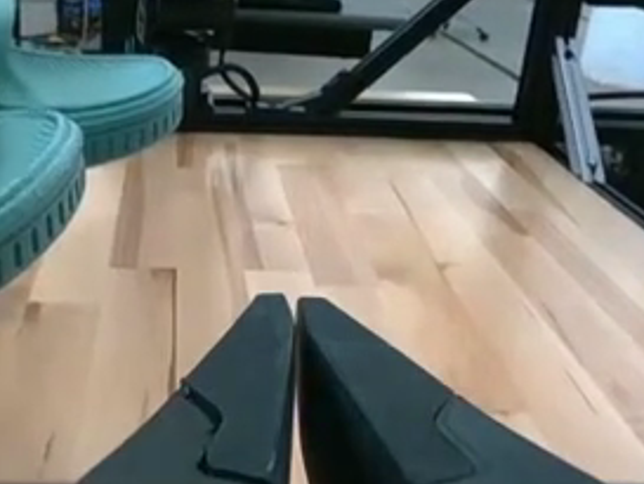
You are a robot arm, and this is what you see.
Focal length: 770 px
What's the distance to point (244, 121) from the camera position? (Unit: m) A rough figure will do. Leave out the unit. 0.85
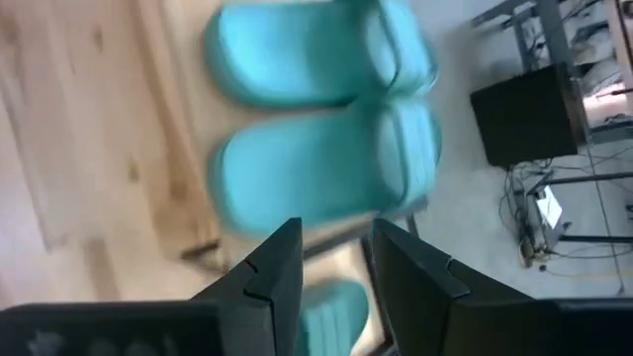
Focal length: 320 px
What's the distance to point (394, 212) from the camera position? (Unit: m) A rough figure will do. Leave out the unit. 0.28
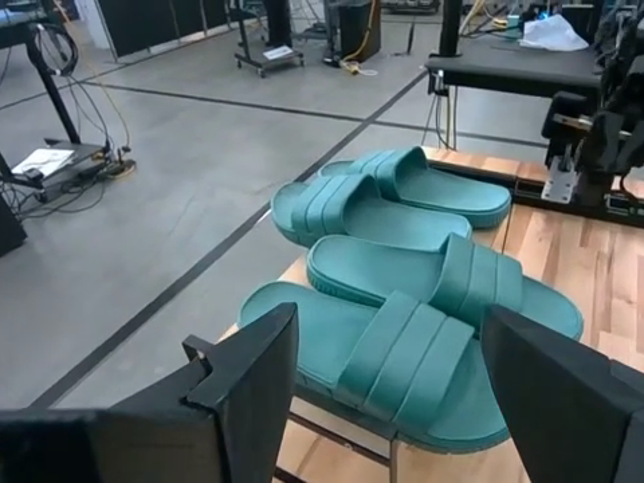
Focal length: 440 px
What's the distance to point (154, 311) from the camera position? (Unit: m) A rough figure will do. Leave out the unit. 1.96
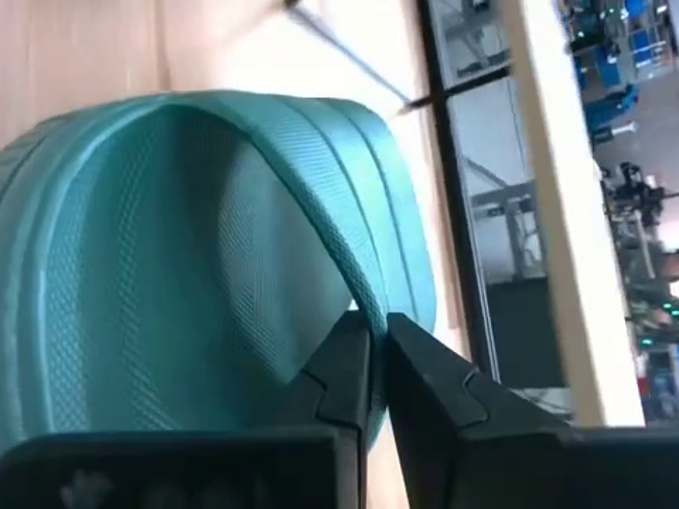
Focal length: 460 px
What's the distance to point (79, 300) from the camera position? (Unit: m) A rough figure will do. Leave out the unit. 0.11
